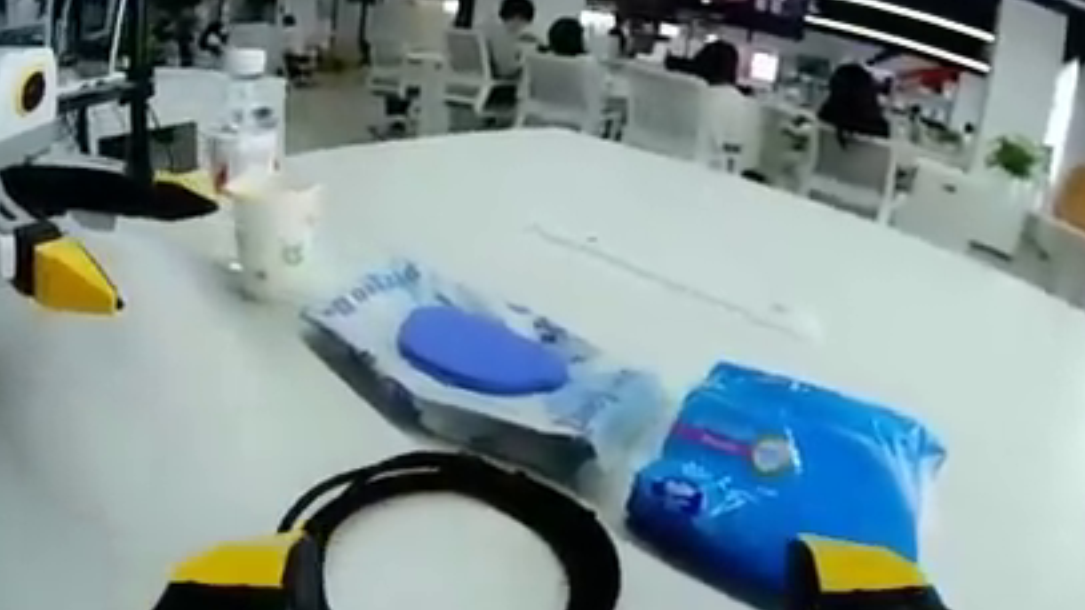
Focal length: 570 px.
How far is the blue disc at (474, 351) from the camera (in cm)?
34.7
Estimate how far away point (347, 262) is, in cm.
46.9
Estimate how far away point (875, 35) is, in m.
4.438
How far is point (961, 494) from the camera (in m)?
0.267
